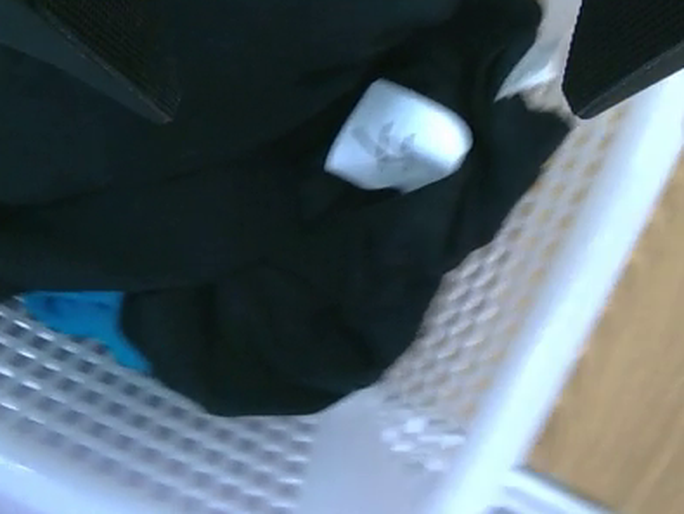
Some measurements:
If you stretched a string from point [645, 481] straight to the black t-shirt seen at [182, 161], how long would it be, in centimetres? They're about 26.6 cm apart.
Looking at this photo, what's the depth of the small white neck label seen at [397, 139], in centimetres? Around 24.9 cm.
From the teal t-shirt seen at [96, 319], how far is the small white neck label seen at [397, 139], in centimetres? My estimate is 14.4 cm.
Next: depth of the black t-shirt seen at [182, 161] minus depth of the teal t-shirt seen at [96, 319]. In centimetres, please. My estimate is -6.1 cm.
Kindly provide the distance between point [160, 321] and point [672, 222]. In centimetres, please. Straight line: 23.6 cm.
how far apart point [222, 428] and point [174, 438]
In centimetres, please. I'd say 2.2 cm.
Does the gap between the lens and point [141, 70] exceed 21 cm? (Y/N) N.
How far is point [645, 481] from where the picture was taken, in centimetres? 33.5 cm or so.
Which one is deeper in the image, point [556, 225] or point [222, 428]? That's point [222, 428].
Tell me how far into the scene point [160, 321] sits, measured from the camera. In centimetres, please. It's about 24.8 cm away.
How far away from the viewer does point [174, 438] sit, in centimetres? Close to 26.7 cm.
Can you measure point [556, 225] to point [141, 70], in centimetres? Estimated: 15.3 cm.
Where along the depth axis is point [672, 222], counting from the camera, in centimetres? Point [672, 222] sits about 32.0 cm away.
